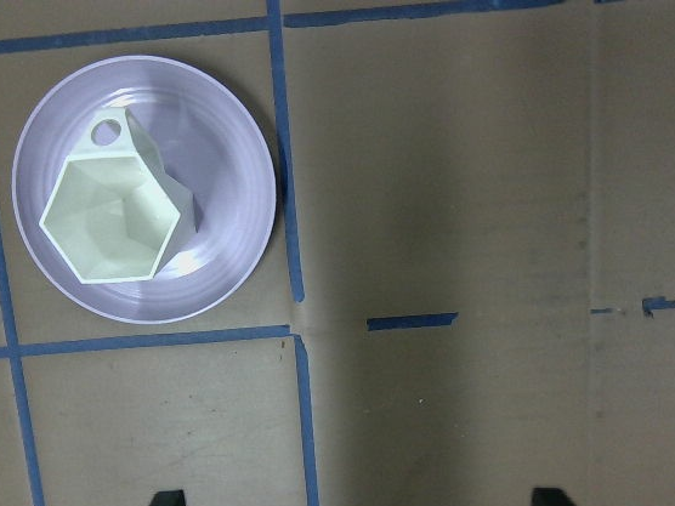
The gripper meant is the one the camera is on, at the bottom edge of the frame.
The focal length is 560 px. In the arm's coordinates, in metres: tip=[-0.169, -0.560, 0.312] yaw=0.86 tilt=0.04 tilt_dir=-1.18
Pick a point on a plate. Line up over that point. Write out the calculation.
Plate: at (208, 136)
Spot straight below the gripper: (339, 311)
Error right in the image ≈ -0.102 m
Error up in the image ≈ 0.140 m
Image right, in the arm's axes = (cos(yaw), sin(yaw)) = (cos(0.86), sin(0.86)) = (0.652, 0.758)
Image up, in the arm's axes = (-sin(yaw), cos(yaw)) = (-0.758, 0.652)
Move = error right * image right + error up * image up = -0.102 * (0.652, 0.758) + 0.140 * (-0.758, 0.652) = (-0.173, 0.014) m
New position = tip + move = (-0.169, -0.560) + (-0.173, 0.014) = (-0.342, -0.546) m
Length of the move = sqrt((-0.173)^2 + 0.014^2) = 0.174 m
Lined up already (within 0.02 m)? 0.174 >= 0.02, so no
